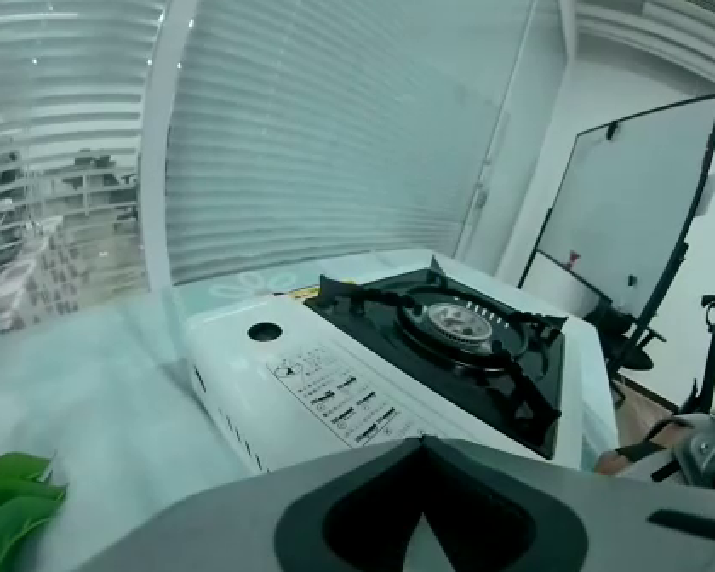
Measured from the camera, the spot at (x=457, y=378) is 15.6 cm away.
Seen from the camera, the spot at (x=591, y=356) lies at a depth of 35.9 cm.
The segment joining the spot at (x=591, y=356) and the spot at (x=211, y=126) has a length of 76.5 cm.
